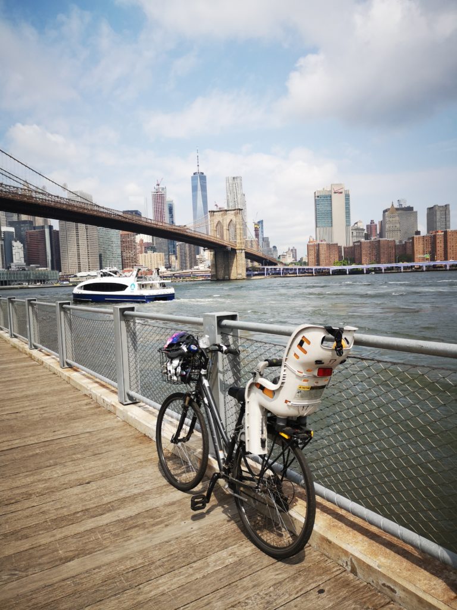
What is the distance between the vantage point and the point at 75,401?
4.37 metres

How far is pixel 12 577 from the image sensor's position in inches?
70.8

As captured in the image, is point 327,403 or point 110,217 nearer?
point 327,403

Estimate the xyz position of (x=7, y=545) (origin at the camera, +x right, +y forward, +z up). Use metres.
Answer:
(-0.98, 2.02, -1.06)

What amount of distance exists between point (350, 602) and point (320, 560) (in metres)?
0.24

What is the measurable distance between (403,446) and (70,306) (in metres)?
4.14

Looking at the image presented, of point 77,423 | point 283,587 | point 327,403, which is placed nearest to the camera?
point 283,587

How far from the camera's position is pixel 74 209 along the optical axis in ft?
118

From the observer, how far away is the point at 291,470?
2.07m

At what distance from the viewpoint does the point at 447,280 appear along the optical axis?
5188 centimetres

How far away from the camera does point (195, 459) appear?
2539 millimetres

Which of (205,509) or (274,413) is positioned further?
(205,509)

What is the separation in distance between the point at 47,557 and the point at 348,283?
177ft

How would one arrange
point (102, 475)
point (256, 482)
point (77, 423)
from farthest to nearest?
point (77, 423)
point (102, 475)
point (256, 482)

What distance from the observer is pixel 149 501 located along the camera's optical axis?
93.1 inches

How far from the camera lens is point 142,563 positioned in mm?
1843

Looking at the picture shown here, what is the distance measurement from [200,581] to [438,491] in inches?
137

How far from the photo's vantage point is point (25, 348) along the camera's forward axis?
746cm

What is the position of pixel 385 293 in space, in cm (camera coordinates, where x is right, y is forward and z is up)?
(1142, 3319, 80)

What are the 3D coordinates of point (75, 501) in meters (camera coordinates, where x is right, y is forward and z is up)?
(-0.81, 2.42, -1.04)

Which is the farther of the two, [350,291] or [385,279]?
[385,279]

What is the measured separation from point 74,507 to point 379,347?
5.71ft

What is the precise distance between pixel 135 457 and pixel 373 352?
29.0 ft
